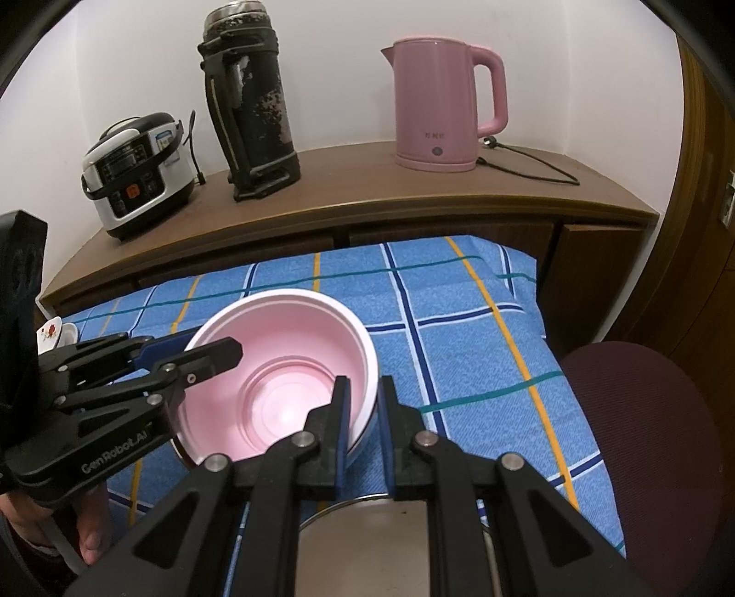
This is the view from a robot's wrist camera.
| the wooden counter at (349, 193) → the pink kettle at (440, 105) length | 20.7 centimetres. |
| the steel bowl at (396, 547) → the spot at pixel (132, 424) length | 14.5 centimetres. |
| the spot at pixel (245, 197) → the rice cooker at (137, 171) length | 20.7 centimetres. |
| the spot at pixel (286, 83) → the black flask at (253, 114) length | 31.8 centimetres. |
